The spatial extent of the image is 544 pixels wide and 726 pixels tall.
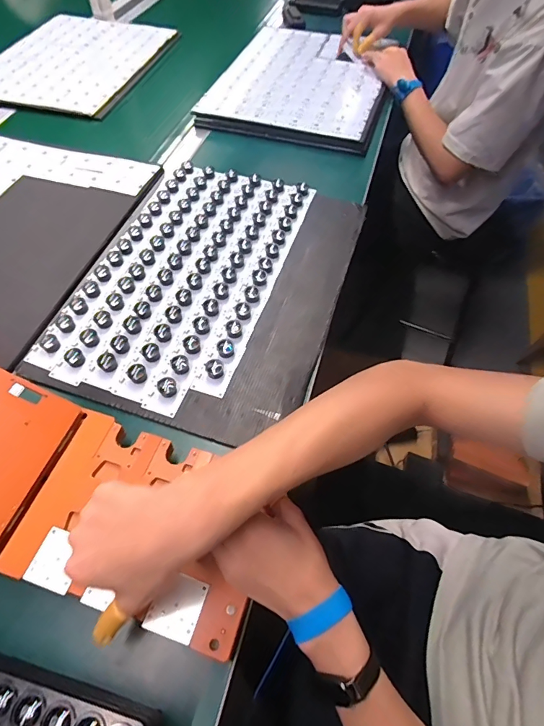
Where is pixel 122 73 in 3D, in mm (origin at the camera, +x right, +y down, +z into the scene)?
(-355, -685, 981)

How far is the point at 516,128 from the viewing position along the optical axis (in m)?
0.792

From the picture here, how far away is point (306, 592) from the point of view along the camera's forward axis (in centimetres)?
34.7

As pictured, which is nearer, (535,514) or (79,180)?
(79,180)

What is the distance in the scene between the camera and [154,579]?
29.7cm

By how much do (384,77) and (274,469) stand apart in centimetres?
98.1

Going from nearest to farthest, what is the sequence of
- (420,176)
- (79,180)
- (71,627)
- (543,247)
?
(71,627), (79,180), (420,176), (543,247)

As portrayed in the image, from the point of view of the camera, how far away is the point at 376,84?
91.3 centimetres

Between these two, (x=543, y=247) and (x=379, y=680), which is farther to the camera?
(x=543, y=247)

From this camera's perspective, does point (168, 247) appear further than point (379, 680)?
Yes

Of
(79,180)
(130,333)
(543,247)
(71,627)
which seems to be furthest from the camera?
(543,247)

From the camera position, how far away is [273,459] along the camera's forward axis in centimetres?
32.9

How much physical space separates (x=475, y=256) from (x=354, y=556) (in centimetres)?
130.4

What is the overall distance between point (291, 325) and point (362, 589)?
1.174 ft

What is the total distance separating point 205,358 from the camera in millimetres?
538

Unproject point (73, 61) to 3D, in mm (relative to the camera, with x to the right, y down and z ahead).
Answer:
(-486, -737, 1013)

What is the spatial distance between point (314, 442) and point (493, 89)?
2.538 feet

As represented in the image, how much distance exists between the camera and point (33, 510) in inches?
15.89

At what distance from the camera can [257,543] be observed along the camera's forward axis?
353 mm

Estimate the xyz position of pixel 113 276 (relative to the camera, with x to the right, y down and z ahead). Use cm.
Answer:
(-23.8, -13.0, 62.2)

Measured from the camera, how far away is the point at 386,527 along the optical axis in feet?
1.965

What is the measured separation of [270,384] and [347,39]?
91.9 centimetres

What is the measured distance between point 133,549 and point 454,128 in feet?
2.944
